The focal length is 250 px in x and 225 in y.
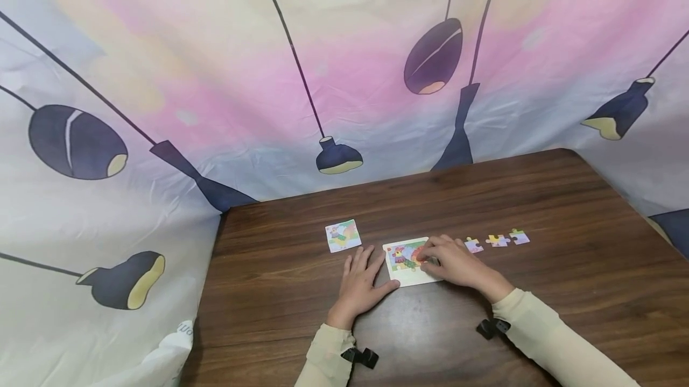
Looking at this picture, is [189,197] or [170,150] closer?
[170,150]

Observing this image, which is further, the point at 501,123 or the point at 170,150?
the point at 501,123

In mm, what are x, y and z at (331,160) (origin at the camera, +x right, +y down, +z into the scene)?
(-49, -85, 591)

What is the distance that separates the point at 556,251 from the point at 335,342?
481 millimetres

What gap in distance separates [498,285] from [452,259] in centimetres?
8.1

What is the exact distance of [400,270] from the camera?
0.56 metres

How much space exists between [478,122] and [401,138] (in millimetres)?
174

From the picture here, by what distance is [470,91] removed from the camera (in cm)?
49.0

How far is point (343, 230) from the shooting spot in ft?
2.11

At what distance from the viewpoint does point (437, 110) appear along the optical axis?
1.678 ft

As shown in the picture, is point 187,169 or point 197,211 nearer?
point 187,169

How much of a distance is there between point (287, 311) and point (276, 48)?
542 mm

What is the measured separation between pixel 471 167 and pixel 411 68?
396 millimetres

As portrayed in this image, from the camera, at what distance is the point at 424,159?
654 millimetres

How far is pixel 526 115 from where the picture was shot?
1.825 ft

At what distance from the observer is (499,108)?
53.5 centimetres

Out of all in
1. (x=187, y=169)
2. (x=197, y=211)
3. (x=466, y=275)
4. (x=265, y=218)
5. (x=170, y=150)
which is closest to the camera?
(x=466, y=275)

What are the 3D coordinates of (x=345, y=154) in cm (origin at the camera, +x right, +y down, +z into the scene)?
(-1.6, -9.9, 58.8)

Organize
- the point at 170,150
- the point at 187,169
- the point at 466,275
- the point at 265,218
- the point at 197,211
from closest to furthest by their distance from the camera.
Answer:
1. the point at 466,275
2. the point at 170,150
3. the point at 187,169
4. the point at 197,211
5. the point at 265,218

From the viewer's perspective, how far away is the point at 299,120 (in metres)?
0.49

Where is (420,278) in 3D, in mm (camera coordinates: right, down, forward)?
(143, 202, 536)

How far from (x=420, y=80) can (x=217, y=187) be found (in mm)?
542

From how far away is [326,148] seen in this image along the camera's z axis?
555 mm
